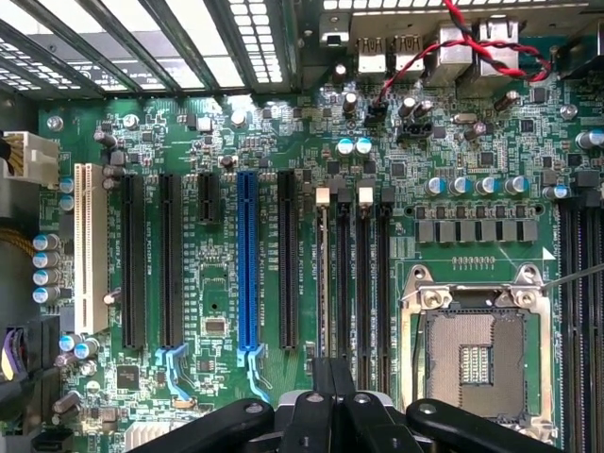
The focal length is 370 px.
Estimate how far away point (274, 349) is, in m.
0.195
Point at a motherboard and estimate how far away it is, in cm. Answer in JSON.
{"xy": [217, 311], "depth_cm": 19.7}
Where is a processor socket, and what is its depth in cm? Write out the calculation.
Position in the image: (476, 364)
Edges: (400, 354), (551, 351)
Span in the image = √((551 - 400)² + (354 - 351)²) = 151 px
Physical span ≈ 7.7 cm
Depth = focal length · physical span / span in the image = 370 · 7.7 / 151 = 18.9 cm
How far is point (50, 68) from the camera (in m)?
0.166
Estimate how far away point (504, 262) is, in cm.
19.0
